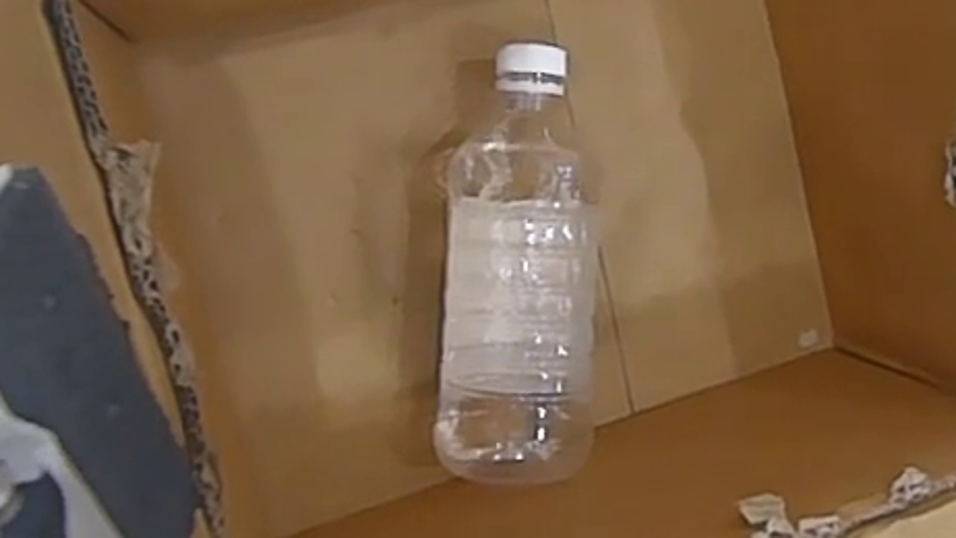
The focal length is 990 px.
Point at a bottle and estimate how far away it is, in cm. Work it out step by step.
Location: (516, 350)
Edges: (513, 483), (519, 42)
Size in pixels = sqrt((519 - 513)**2 + (483 - 42)**2) = 441 px
Actual size ~ 17.7 cm
Depth = focal length * actual size / size in pixels = 990 * 17.7 / 441 = 39.7 cm
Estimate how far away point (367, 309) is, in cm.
43.7
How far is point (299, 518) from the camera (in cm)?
43.3
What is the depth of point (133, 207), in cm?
26.1
